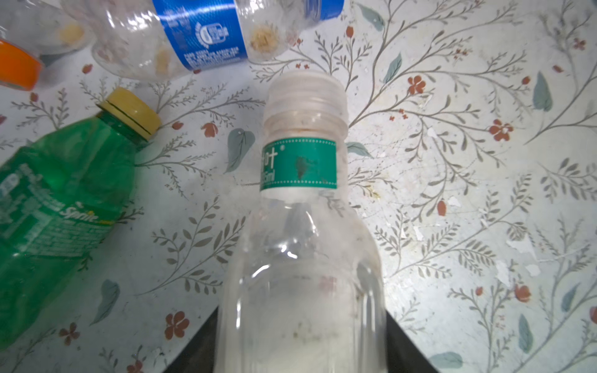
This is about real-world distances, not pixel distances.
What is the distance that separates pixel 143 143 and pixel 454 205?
23.7 centimetres

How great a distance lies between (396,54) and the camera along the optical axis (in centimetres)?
17.3

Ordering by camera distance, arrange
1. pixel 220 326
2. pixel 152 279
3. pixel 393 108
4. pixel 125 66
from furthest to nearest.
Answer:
pixel 393 108 > pixel 152 279 > pixel 125 66 > pixel 220 326

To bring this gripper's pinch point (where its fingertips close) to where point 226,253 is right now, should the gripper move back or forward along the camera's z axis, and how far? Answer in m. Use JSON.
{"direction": "forward", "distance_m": 0.054}

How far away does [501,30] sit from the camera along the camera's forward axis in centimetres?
18.0

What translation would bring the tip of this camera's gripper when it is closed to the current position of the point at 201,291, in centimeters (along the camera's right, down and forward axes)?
(-6.6, 1.7, 5.0)

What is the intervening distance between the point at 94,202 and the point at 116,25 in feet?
0.296

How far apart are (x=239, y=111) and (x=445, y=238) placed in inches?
7.05

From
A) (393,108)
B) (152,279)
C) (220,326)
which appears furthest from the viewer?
(393,108)

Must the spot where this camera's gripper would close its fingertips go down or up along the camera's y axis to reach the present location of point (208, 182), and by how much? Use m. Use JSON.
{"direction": "up", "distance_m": 0.054}

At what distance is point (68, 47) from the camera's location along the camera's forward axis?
0.531ft

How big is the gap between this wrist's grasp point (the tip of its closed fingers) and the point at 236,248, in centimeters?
6.6

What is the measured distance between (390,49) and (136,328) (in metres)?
0.270

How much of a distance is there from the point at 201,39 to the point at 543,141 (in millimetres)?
262

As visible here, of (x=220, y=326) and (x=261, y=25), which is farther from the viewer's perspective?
(x=261, y=25)

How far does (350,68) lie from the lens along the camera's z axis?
170mm

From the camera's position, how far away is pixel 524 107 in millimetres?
172

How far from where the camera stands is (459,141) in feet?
0.543

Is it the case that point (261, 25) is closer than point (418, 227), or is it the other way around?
point (261, 25)

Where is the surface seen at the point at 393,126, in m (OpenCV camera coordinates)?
(0.075, -0.045, 0.165)

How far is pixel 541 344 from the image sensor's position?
0.149m

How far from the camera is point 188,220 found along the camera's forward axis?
150 mm

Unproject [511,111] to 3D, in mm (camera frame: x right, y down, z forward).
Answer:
(173, -57, 171)

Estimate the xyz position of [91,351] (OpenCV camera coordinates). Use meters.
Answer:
(-0.136, 0.101, 0.137)

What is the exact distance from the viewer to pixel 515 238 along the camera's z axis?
0.518 ft

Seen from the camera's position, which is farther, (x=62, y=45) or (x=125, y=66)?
(x=62, y=45)

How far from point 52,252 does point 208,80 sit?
13.5cm
